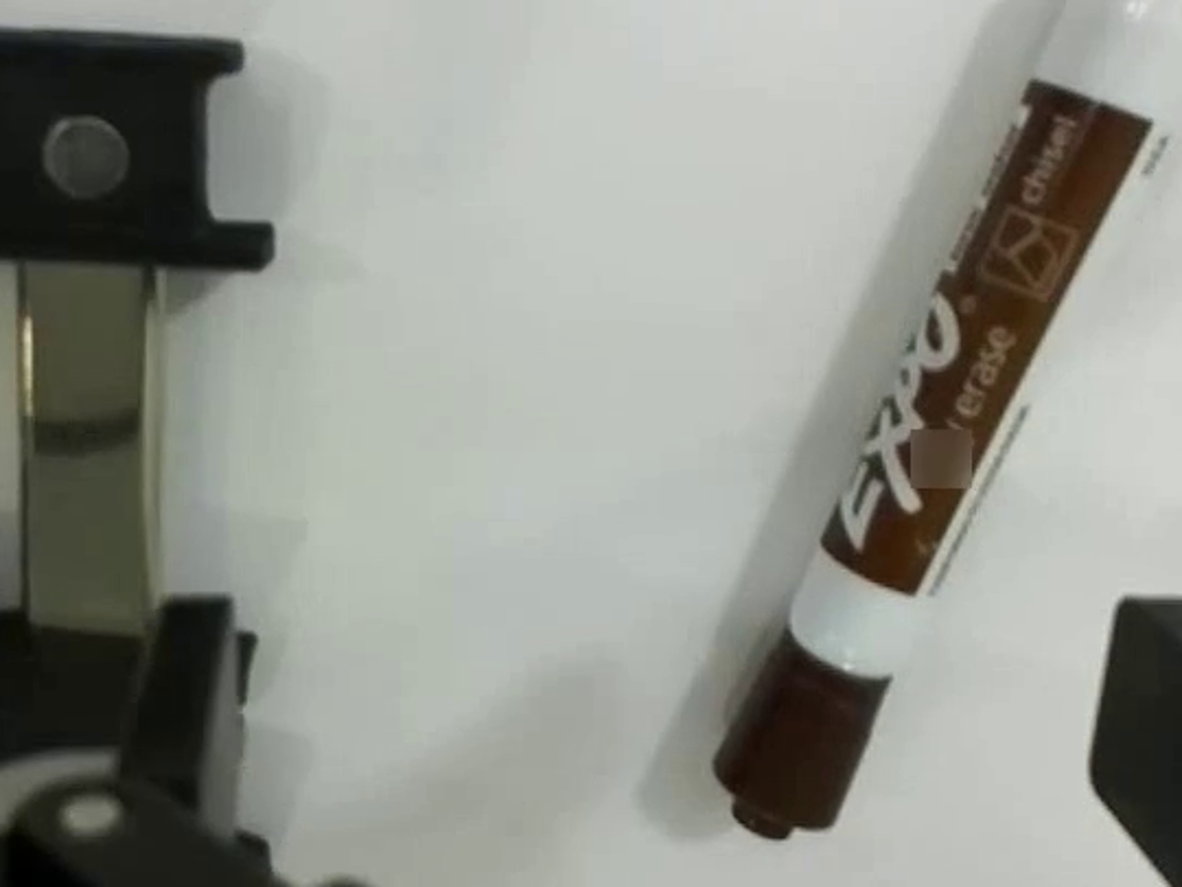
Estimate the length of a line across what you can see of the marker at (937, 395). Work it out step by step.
Real span ~ 1.6 cm
Edges: (893, 373), (1017, 434)
Apparent span = sqrt((1017 - 893)**2 + (434 - 373)**2) = 138 px
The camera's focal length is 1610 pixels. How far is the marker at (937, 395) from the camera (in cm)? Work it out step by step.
Distance from the camera = focal length * real span / apparent span = 1610 * 1.6 / 138 = 18.7 cm
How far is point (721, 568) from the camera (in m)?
0.217
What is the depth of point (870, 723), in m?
0.208
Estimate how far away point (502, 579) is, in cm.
21.8
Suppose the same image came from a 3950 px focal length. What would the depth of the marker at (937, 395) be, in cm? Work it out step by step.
Distance from the camera = focal length * real span / apparent span = 3950 * 1.6 / 138 = 45.8 cm
